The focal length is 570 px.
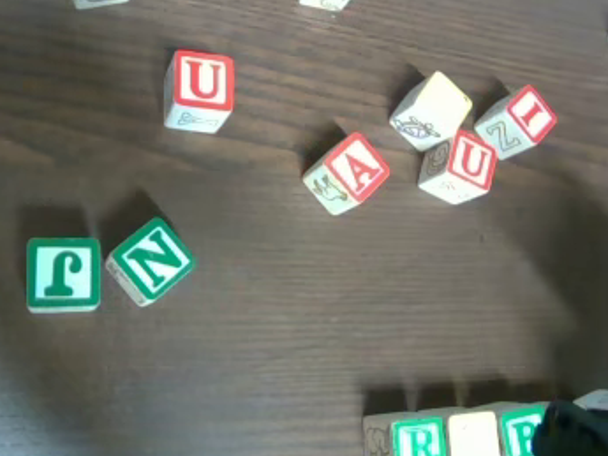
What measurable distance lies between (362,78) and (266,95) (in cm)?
6.7

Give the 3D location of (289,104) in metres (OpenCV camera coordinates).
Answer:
(-0.009, -0.072, 0.337)

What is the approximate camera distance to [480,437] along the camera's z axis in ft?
1.009

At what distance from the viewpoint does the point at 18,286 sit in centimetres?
25.8

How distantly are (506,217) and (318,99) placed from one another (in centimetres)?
14.7

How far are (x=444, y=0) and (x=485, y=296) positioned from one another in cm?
20.4

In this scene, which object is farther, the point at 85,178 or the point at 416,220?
the point at 416,220

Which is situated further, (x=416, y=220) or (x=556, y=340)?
(x=556, y=340)

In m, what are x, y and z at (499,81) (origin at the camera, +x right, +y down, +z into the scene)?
(0.134, -0.101, 0.409)

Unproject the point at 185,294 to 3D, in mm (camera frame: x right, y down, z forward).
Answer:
(-61, 34, 289)

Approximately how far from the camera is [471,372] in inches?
13.78

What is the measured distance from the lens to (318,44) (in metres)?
0.355

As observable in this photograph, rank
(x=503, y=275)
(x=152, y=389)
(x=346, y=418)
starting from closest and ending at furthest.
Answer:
(x=152, y=389) → (x=346, y=418) → (x=503, y=275)

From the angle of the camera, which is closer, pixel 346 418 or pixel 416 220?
pixel 346 418

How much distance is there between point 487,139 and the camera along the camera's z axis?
0.387 meters

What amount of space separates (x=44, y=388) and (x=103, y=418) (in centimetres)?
3.0

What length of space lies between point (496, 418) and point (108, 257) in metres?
0.221

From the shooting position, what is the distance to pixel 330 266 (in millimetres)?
326

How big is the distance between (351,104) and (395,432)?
190 mm

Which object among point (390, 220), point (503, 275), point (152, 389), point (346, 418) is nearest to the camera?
point (152, 389)

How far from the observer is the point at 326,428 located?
30.6cm

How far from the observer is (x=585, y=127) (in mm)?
434

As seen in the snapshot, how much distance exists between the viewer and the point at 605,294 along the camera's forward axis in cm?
40.6
